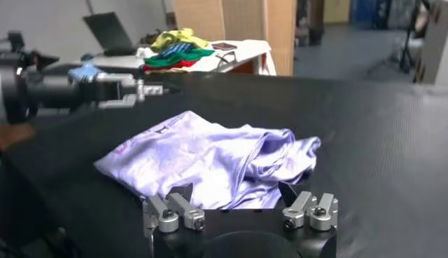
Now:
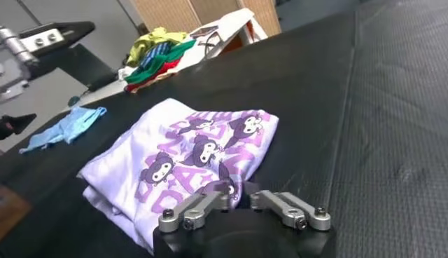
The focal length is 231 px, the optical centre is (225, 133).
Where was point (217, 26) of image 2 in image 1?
[236, 47]
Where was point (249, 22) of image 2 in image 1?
[265, 54]
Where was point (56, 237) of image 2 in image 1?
[57, 158]
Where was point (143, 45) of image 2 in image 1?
[170, 39]
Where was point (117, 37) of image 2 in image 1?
[144, 15]
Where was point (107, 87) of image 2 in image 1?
[123, 58]
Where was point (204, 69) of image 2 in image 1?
[213, 78]
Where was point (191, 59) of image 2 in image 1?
[205, 65]
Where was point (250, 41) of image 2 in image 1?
[260, 71]
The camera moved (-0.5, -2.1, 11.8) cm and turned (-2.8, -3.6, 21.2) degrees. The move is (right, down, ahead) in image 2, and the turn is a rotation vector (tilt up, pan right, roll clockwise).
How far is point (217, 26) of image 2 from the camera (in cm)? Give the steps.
Match in image 1: (236, 47)
Lens distortion: small
With the camera's turn undone = (236, 47) rotated by (2.8, 3.6, -21.2) degrees = (216, 33)
Shift in y = 33 − 26 = 7 px, too small to triangulate
Depth by eye ≈ 103.5 cm
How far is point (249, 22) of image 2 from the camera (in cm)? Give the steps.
Match in image 1: (265, 54)
Lens distortion: small
With the camera's turn undone = (265, 54) rotated by (2.8, 3.6, -21.2) degrees = (246, 28)
Shift in y = 28 − 22 = 6 px, too small to triangulate
Depth by eye ≈ 114.0 cm
